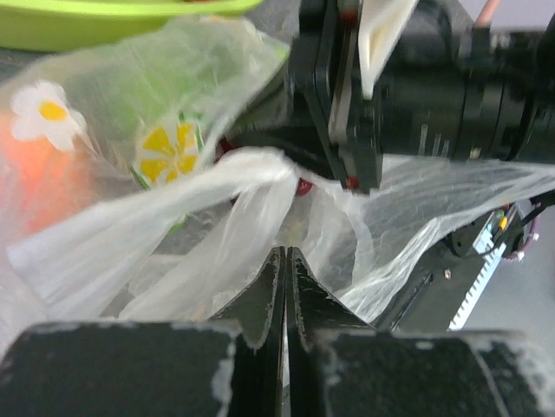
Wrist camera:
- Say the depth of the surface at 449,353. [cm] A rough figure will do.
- 3cm
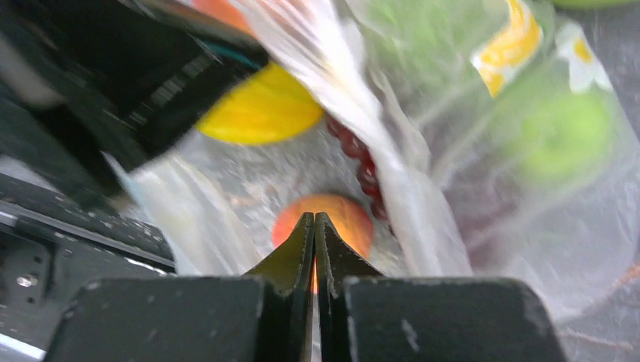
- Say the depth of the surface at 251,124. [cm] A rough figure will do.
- 22cm
